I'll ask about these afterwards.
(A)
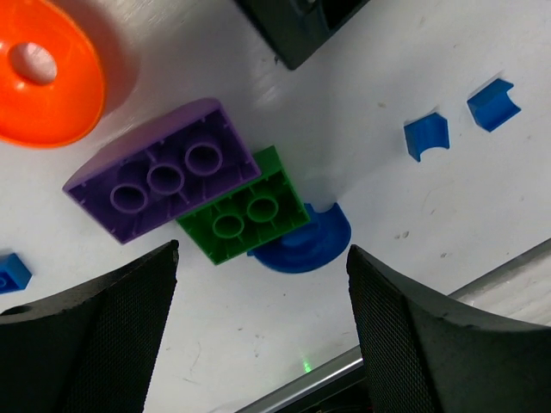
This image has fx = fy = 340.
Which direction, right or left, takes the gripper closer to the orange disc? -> left
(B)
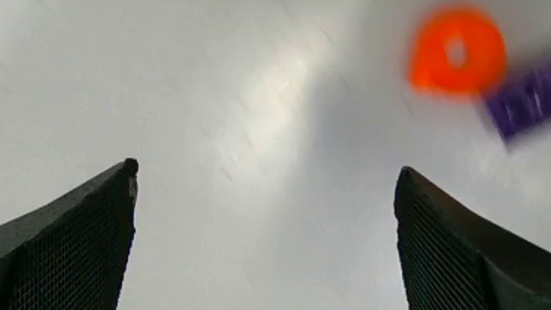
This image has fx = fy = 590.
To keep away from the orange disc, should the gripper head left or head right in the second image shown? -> left
